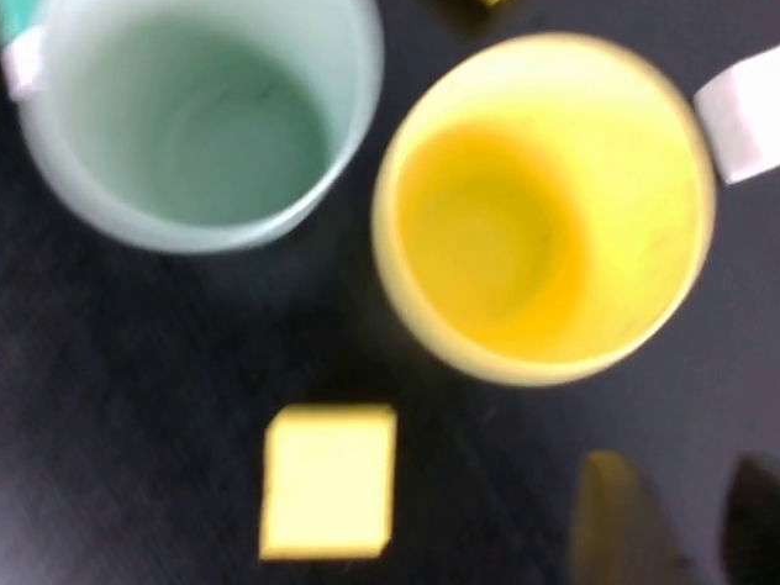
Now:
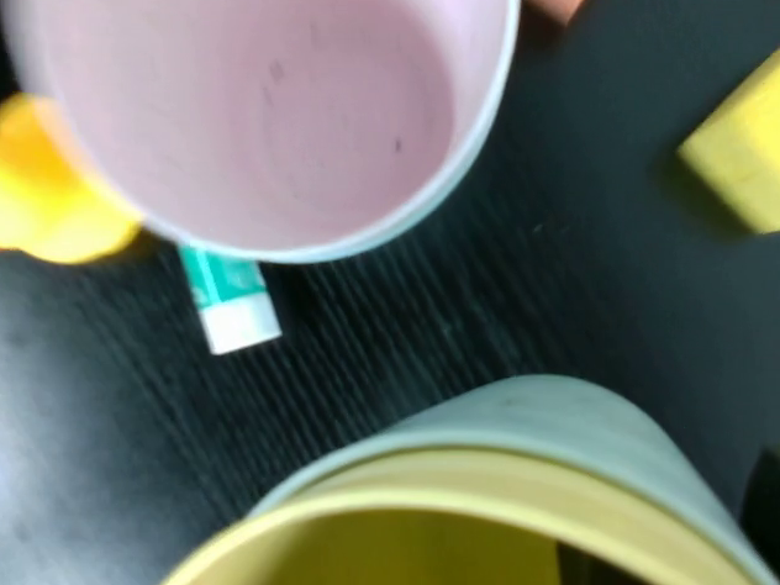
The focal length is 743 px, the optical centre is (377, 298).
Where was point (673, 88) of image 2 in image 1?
out of view
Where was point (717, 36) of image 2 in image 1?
out of view
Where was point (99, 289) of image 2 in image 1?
out of view
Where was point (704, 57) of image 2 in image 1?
out of view
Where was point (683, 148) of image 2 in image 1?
out of view
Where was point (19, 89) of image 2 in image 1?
out of view
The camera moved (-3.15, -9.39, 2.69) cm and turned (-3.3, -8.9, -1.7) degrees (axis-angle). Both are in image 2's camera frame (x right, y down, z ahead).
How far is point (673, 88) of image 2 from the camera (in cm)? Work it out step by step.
In image 1: out of view, so can't triangulate
Estimated depth ≈ 22.5 cm
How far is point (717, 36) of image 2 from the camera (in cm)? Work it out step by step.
In image 1: out of view, so can't triangulate
Estimated depth ≈ 22.2 cm
